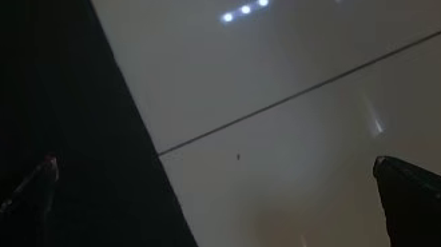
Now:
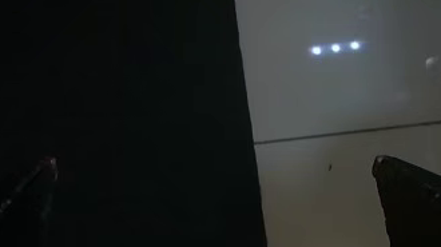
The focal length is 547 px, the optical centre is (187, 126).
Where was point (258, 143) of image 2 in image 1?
[163, 153]
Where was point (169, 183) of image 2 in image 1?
[89, 221]
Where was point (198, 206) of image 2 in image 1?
[124, 234]
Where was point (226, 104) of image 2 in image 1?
[122, 126]
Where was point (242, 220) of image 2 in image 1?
[170, 235]
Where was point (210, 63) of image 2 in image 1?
[95, 90]
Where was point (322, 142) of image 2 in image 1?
[225, 135]
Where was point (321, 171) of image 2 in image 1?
[232, 164]
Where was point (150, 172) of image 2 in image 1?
[68, 216]
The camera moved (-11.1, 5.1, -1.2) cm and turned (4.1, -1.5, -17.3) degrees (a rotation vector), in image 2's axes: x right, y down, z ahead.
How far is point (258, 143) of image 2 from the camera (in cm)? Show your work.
In image 1: (163, 153)
Lens distortion: small
With the camera's turn undone = (163, 153) rotated by (-4.1, 1.5, 17.3) degrees = (164, 186)
Parallax in x = 164 − 258 = -94 px
Pixels from centre = 164 − 187 = -23 px
Depth = (focal length × move right − pixels from centre × move ahead) ÷ parallax = (547 × (-11.1) − (-23) × (-1.2)) ÷ (-94) = (-6071.7 − 27.6) ÷ (-94) = -6099.3 ÷ (-94) = 64.9 cm
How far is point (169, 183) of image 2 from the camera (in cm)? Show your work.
In image 1: (89, 221)
Lens distortion: small
With the camera's turn undone = (89, 221) rotated by (-4.1, 1.5, 17.3) degrees = (72, 229)
Parallax in x = 72 − 169 = -97 px
Pixels from centre = 72 − 187 = -115 px
Depth = (focal length × move right − pixels from centre × move ahead) ÷ parallax = (547 × (-11.1) − (-115) × (-1.2)) ÷ (-97) = (-6071.7 − 138) ÷ (-97) = -6209.7 ÷ (-97) = 64.0 cm
